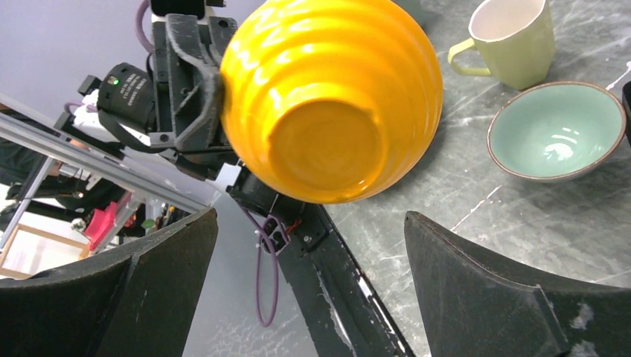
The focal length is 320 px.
1. The pale yellow mug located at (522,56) remains still. In the picture, must the pale green bowl located at (559,124) travel down or up to get to it?
up
2. Which side of the pale yellow mug are the gripper jaws on in the image, right or left?
left
3. what side of the pale green bowl located at (559,124) is the gripper on, horizontally speaking, in this image?
left
